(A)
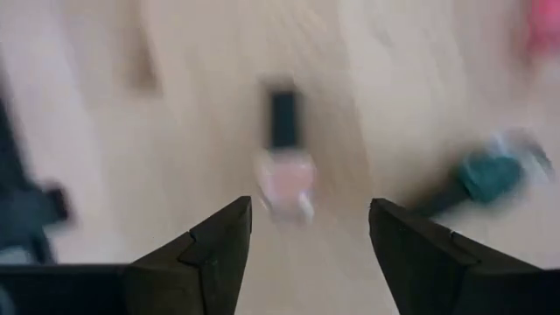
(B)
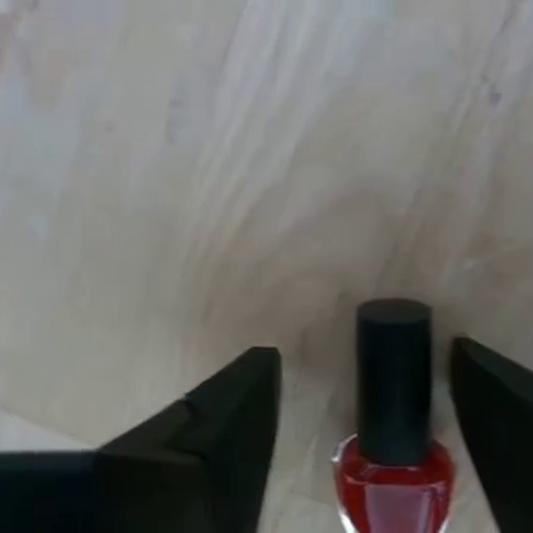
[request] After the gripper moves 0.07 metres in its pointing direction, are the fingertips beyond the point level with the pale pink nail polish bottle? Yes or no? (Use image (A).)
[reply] yes
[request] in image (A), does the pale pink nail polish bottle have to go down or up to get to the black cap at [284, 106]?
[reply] up
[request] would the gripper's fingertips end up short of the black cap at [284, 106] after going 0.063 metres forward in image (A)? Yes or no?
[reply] no
